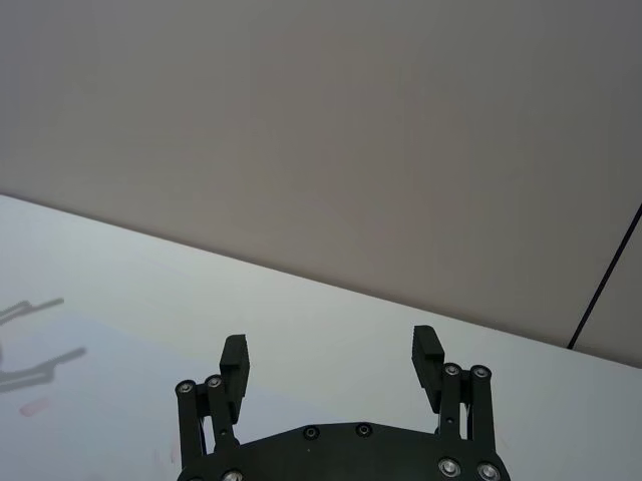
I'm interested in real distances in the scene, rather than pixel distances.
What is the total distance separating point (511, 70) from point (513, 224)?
5.26 inches

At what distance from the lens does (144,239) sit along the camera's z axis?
0.521 m

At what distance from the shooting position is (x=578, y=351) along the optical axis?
1.306 ft

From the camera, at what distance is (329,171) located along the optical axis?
0.401 m

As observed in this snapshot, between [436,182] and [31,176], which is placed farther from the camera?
[31,176]

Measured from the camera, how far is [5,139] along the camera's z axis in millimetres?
565

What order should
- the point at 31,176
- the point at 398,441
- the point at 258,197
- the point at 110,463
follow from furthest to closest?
the point at 31,176
the point at 258,197
the point at 110,463
the point at 398,441

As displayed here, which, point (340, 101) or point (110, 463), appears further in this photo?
point (340, 101)

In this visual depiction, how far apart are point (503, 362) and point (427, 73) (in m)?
0.275

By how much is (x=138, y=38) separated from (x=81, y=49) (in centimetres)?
8.7

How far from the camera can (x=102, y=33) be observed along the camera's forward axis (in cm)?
42.6

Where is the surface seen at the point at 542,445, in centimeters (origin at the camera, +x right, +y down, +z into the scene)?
(17.5, 16.4, 31.2)

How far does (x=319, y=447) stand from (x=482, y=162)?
30.5cm

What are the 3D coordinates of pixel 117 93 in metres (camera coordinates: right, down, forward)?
(-0.239, -0.171, 0.455)

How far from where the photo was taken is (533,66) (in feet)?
0.989

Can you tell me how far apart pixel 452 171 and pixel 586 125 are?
0.348 ft

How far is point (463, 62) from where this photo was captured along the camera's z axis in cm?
31.6

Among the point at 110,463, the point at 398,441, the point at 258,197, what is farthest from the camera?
the point at 258,197

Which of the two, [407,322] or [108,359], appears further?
[407,322]

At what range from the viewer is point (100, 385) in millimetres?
323

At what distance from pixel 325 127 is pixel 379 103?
0.189 feet

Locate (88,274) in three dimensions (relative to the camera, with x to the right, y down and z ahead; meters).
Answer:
(-0.269, 0.039, 0.449)

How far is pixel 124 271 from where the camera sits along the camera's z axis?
0.458 m
